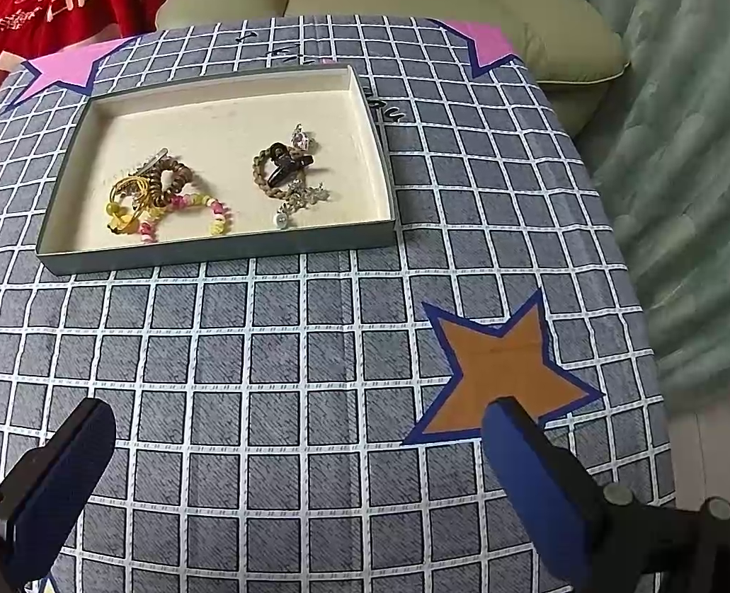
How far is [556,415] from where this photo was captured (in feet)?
0.972

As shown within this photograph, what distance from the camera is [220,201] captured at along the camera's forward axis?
34.8cm

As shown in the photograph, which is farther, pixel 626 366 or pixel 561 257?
pixel 561 257

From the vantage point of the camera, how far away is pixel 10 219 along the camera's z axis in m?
0.326

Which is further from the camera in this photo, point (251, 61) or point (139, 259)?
point (251, 61)

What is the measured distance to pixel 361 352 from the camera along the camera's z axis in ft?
1.000

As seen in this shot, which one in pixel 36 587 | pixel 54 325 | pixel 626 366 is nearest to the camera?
pixel 36 587

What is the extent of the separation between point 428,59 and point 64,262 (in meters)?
0.465

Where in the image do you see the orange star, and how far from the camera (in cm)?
[504,369], 30.9 cm

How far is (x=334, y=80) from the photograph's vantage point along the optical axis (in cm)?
41.9

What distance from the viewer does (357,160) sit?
0.385 metres

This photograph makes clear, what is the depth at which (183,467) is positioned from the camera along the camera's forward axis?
25.5 centimetres

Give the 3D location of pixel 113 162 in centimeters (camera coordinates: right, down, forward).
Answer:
(-24.3, -13.2, 36.1)

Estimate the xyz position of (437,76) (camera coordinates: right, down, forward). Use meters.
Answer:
(0.094, -0.256, 0.464)

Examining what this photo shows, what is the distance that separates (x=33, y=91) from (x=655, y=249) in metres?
1.142

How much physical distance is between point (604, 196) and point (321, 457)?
940mm

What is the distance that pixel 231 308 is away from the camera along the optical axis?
1.014 ft

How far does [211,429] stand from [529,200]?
33.7 cm
